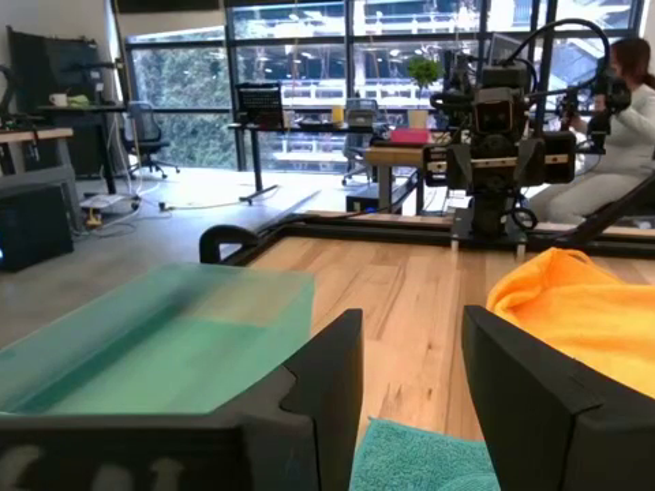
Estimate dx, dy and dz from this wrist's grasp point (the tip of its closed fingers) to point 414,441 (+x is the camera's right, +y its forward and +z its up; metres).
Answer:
(0.044, 0.215, -0.126)

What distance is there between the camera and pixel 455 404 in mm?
361

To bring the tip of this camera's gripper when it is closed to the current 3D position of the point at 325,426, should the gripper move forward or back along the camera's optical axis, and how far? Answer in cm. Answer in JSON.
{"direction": "back", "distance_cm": 4.6}

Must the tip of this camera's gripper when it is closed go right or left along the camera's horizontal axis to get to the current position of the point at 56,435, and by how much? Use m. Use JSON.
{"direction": "left", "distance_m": 0.042}

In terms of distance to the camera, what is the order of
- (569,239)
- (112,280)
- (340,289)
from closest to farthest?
(340,289) → (569,239) → (112,280)

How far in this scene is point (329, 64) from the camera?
4903 mm

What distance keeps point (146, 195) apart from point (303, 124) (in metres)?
1.899

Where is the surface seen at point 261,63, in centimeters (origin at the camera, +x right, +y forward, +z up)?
(-73.8, 511.9, 206.8)

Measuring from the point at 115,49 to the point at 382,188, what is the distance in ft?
14.488

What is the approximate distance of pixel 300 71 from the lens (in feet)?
16.435

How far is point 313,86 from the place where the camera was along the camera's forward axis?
197.36 inches

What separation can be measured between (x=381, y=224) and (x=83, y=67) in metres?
4.557

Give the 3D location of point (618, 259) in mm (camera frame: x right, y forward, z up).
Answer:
(467, 664, -23)

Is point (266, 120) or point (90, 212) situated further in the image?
point (266, 120)

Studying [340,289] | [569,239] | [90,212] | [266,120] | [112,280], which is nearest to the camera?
[340,289]

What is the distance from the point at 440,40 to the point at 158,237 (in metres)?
3.367

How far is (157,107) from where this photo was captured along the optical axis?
5.586 meters

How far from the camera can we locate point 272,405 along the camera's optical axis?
0.200 ft

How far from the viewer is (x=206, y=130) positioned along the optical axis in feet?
17.975

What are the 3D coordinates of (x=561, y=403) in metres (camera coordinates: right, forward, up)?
(0.032, 0.058, -0.022)

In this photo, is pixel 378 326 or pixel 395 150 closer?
pixel 378 326

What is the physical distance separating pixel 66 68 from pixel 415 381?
196.54 inches

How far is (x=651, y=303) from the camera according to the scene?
17.38 inches

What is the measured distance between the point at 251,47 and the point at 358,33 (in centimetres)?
123.4

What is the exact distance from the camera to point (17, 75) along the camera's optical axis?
14.119ft

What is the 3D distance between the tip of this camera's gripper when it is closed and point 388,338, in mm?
373

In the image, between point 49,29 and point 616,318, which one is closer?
point 616,318
